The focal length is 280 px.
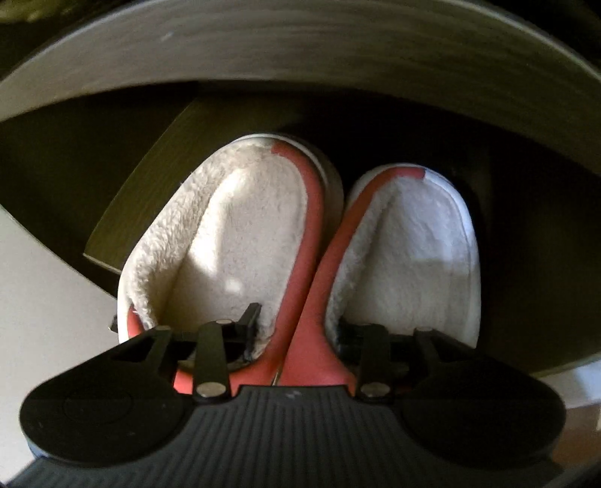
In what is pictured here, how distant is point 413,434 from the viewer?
1.70 inches

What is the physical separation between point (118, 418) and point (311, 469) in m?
0.04

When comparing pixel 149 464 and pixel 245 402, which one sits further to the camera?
pixel 245 402

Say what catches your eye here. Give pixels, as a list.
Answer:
- red-and-grey fleece-lined slippers (316, 240)
- dark cabinet shelf (150, 180)

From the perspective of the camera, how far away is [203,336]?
8.5 centimetres

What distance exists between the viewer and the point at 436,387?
55mm

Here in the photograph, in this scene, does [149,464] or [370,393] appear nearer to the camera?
[149,464]

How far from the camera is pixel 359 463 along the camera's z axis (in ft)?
0.12

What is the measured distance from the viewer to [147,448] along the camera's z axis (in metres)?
0.04

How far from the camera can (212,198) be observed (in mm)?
166

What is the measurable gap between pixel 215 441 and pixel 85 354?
0.52m

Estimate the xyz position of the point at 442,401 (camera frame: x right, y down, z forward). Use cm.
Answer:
(3.4, 3.6, 5.1)

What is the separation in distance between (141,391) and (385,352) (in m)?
0.07

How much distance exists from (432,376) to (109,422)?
7.7 centimetres

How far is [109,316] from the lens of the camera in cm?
42.7

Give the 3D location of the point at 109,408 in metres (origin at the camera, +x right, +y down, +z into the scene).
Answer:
(-0.041, 0.036, 0.045)

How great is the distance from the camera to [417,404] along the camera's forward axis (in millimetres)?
51
